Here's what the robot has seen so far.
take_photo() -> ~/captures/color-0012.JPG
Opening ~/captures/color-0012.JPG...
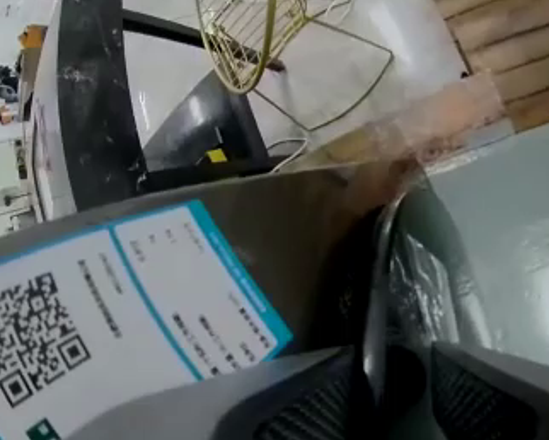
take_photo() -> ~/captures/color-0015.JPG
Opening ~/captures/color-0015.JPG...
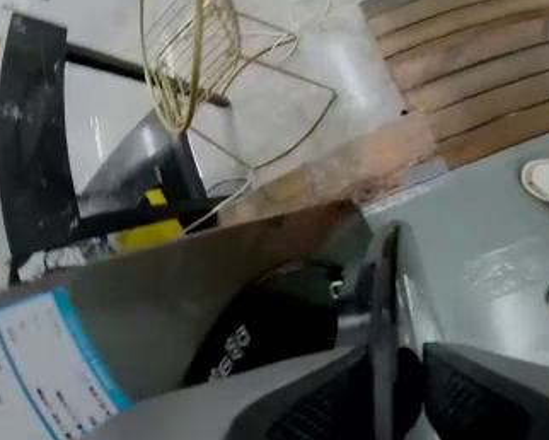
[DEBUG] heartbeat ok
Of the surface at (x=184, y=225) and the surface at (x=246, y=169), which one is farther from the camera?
The surface at (x=246, y=169)
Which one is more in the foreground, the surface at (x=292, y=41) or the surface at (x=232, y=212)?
The surface at (x=232, y=212)
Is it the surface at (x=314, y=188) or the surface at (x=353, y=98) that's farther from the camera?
The surface at (x=353, y=98)
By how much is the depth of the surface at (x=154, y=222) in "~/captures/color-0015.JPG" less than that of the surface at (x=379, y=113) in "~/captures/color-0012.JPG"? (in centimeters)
16.1 cm
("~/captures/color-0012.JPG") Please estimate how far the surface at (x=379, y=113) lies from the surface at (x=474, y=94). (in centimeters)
43.1 cm
